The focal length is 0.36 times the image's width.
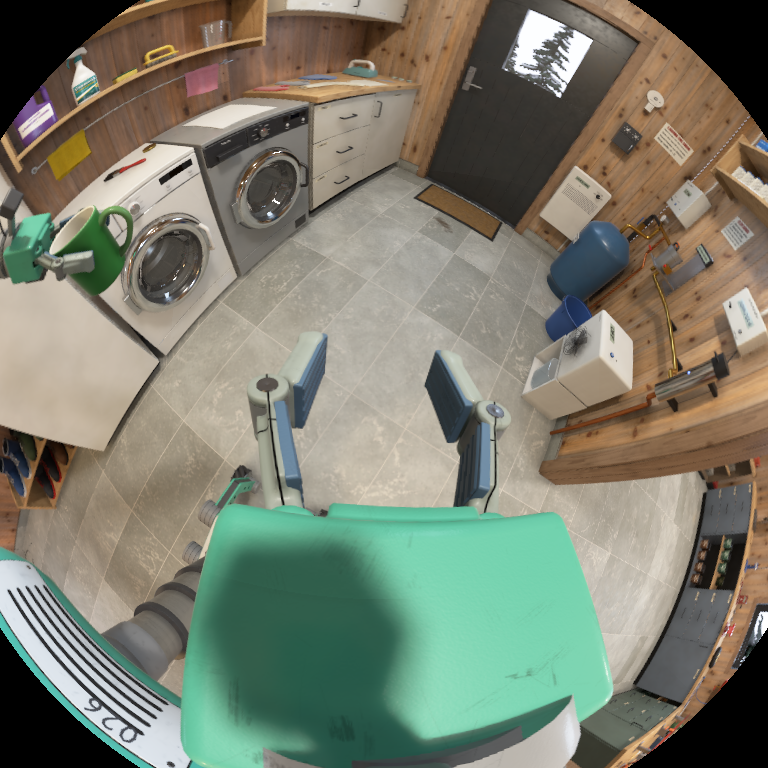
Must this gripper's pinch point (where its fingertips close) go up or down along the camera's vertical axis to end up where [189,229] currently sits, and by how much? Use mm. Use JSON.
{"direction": "up", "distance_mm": 627}

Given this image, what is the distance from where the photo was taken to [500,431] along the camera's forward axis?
9.5cm

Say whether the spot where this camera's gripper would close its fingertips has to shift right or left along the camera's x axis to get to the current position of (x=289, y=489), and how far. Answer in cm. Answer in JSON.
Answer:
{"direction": "left", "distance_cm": 2.2}

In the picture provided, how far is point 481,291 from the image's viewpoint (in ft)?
5.275

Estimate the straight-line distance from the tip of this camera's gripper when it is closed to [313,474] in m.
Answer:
1.111

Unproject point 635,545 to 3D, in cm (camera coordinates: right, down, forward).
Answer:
(200.2, 128.6, 124.0)

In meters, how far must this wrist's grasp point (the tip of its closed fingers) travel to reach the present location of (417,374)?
1.233

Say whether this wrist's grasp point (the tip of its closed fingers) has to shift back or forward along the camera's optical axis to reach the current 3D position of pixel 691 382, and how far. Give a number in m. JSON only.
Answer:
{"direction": "forward", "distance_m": 0.352}

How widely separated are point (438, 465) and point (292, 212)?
63.71 inches

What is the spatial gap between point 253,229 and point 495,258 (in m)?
1.615

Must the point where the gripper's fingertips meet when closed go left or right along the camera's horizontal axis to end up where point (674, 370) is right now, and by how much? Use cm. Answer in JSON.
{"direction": "right", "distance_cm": 108.1}

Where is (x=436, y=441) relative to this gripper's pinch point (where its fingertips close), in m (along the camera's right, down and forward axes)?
(0.250, 0.277, 1.131)

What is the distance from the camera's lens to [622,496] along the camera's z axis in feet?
4.415

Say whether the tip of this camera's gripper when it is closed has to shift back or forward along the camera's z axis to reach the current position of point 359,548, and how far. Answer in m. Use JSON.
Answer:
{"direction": "back", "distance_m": 0.089}

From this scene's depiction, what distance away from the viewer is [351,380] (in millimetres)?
1281

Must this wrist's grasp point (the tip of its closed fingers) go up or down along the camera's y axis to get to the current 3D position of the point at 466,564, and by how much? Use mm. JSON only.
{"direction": "down", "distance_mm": 36}

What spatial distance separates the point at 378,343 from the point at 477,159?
1.815 m

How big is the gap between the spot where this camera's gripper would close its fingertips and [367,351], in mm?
1226

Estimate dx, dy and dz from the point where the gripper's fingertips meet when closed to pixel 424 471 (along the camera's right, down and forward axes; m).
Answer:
(0.188, 0.407, 1.077)

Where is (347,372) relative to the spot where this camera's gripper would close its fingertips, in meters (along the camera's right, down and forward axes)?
(-0.171, -0.049, 1.163)
